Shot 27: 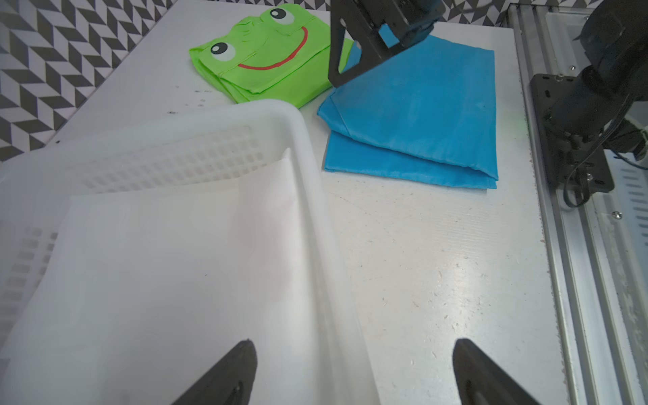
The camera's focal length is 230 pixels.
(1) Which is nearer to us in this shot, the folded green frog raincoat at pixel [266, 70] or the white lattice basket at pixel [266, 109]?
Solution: white lattice basket
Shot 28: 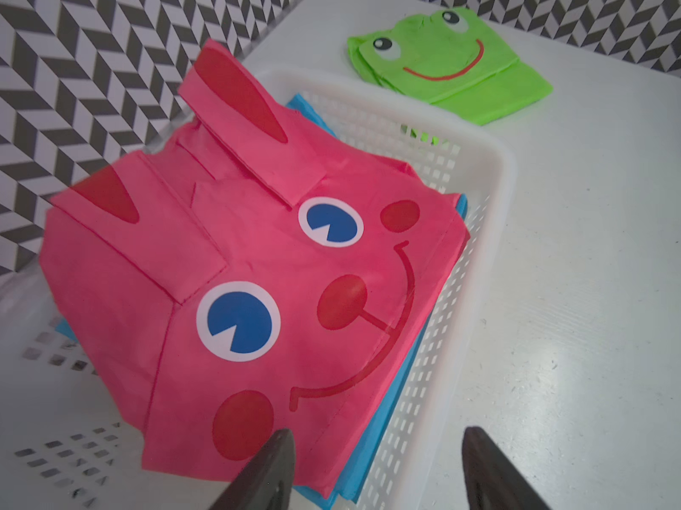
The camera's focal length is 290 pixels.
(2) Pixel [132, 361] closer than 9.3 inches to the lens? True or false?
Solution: True
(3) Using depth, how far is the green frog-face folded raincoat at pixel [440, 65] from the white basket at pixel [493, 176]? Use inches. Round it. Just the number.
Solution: 10
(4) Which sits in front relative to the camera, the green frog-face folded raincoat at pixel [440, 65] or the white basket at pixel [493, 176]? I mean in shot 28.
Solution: white basket
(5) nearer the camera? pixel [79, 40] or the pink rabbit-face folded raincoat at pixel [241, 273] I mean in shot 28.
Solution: pink rabbit-face folded raincoat at pixel [241, 273]
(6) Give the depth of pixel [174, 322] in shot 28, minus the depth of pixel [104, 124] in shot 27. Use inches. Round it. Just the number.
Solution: -7
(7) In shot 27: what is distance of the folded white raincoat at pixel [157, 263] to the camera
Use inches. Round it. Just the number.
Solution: 10
